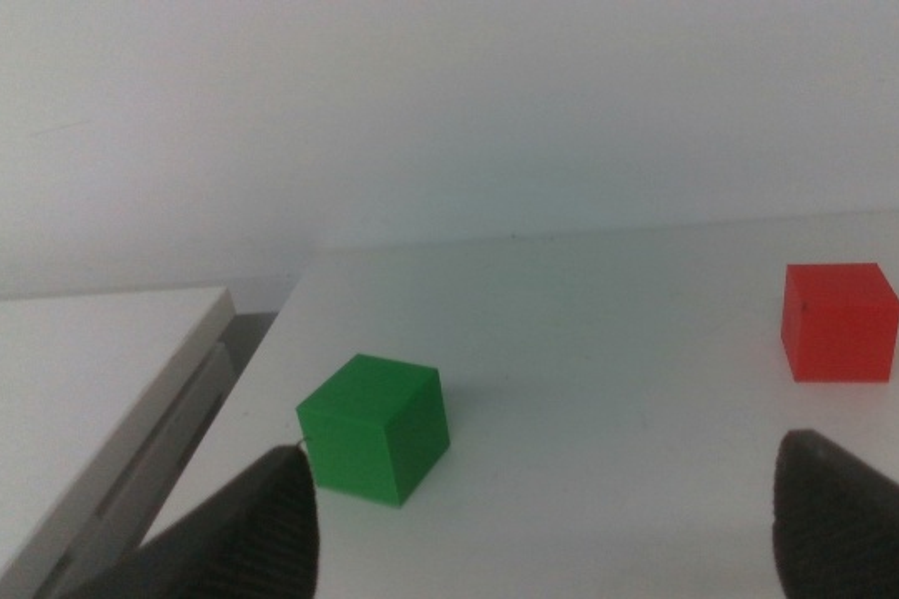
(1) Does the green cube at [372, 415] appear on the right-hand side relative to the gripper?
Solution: nope
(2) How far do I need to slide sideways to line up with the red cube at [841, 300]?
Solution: right by 17.5 centimeters
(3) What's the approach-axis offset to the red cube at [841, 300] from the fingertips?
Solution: approximately 29.2 centimeters
